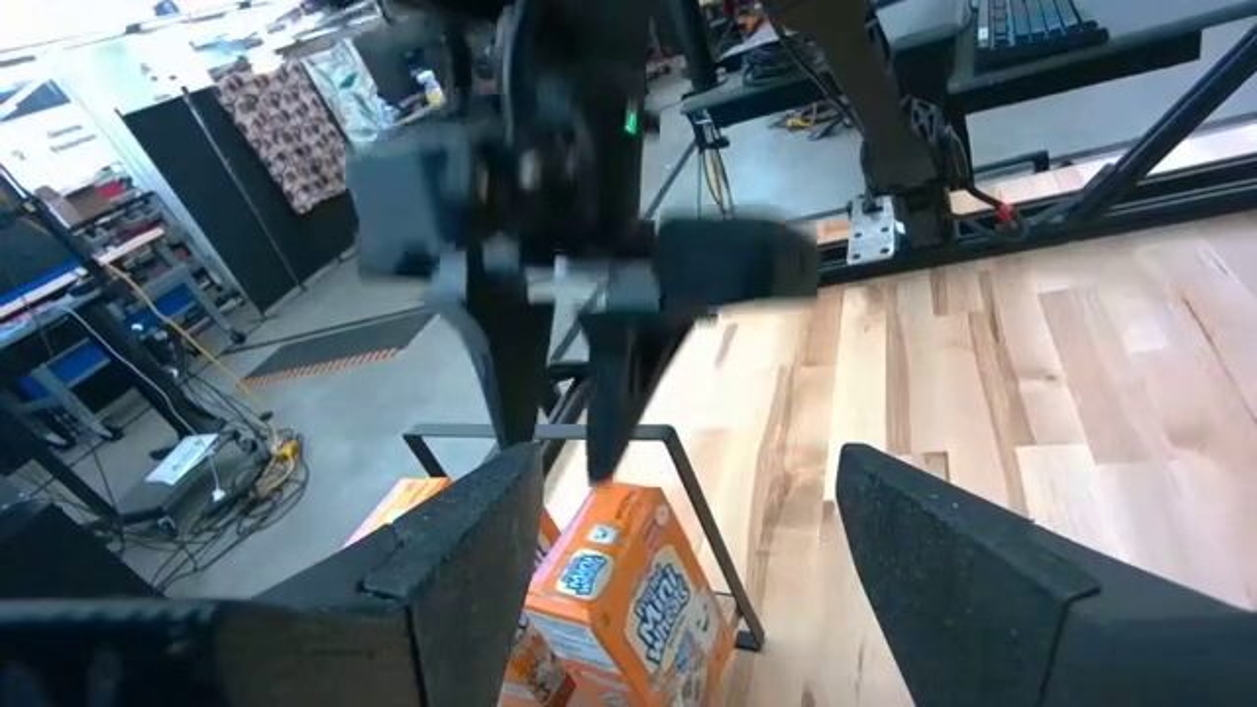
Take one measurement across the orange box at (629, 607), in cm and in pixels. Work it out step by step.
Actual size ≈ 8.2 cm
Endpoints: (553, 647), (700, 572)
Size in pixels = √((700 - 553)² + (647 - 572)²) = 165 px
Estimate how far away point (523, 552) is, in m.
0.093
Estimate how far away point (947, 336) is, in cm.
57.4
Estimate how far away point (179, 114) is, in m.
4.526
